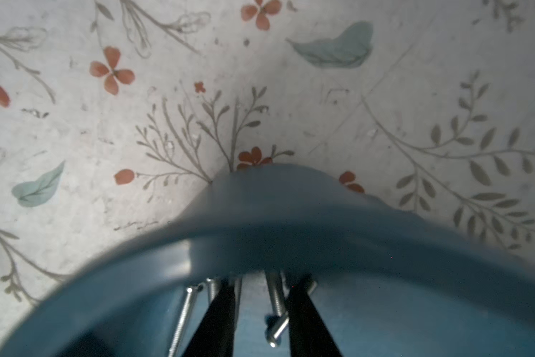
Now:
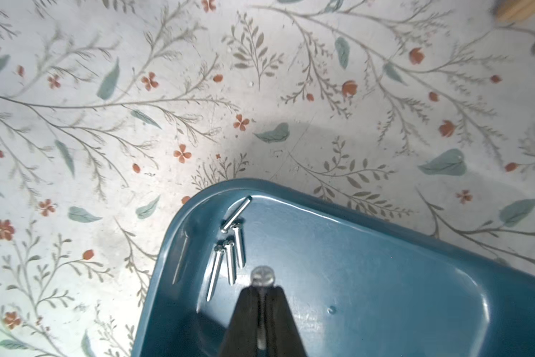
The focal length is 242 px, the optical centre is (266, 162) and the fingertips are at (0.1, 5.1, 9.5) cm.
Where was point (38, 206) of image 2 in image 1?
out of view
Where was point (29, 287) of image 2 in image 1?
out of view
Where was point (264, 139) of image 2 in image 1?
[313, 57]
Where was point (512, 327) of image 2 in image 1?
out of view
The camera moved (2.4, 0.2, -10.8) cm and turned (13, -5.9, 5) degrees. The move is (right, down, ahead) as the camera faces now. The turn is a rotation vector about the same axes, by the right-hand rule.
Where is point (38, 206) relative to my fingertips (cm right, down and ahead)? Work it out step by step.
Same point in image 1: out of view, so can't triangulate
Depth ≈ 21.4 cm
Right of the camera ≈ -20.2 cm
Down from the camera ≈ 3.6 cm
Offset = (right, down, depth) - fingertips = (-20.2, 3.6, 21.4) - (0.1, 5.1, 9.5) = (-20.3, -1.5, 11.9) cm
If I closed now, would that point be between the fingertips? no
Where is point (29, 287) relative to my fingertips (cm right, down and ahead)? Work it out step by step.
Same point in image 1: out of view, so can't triangulate
Depth ≈ 21.8 cm
Right of the camera ≈ -21.4 cm
Down from the camera ≈ 10.6 cm
Offset = (right, down, depth) - fingertips = (-21.4, 10.6, 21.8) - (0.1, 5.1, 9.5) = (-21.5, 5.5, 12.3) cm
If I closed now, would that point be between the fingertips? no
